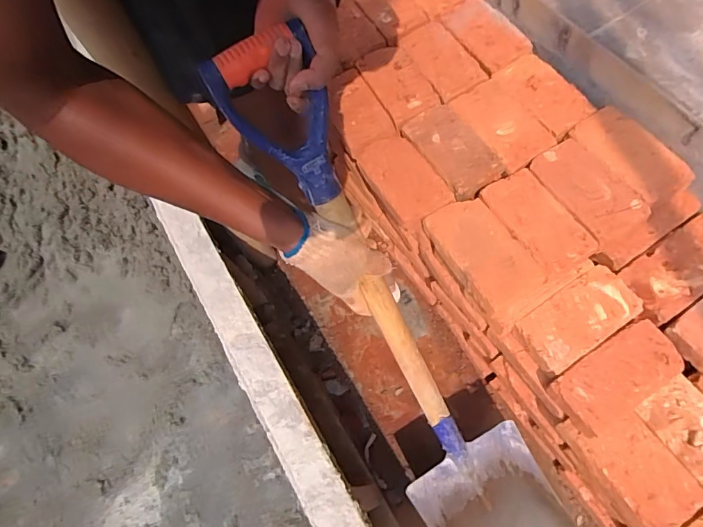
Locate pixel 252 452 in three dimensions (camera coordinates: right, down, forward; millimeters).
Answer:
(-215, 415, 1008)

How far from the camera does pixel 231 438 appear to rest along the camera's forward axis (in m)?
1.03

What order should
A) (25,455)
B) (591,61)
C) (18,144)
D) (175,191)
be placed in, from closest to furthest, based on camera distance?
1. (175,191)
2. (591,61)
3. (25,455)
4. (18,144)

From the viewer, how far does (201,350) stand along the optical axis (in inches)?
44.12

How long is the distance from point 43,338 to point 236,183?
103.8 centimetres

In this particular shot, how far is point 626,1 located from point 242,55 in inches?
29.27

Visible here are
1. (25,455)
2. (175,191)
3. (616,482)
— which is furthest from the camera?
(25,455)

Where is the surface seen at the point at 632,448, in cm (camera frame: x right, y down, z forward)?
(43.5, 28.7, 68.8)

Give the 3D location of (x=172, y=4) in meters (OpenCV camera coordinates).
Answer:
(-0.190, -0.276, 0.506)

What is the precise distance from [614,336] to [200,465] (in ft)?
2.87

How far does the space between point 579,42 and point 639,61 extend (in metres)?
0.11

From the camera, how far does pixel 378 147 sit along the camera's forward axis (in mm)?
884

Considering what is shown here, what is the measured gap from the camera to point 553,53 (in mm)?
876

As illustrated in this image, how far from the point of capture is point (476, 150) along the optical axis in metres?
0.83

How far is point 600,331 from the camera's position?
2.364ft

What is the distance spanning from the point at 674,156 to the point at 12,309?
1534mm

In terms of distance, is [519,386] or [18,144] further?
[18,144]

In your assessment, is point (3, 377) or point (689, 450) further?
point (3, 377)

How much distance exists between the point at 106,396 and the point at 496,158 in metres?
1.05

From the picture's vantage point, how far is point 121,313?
47.80 inches

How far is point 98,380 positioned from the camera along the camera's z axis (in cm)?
116.6

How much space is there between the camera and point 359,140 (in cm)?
88.8

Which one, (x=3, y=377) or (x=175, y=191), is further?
(x=3, y=377)
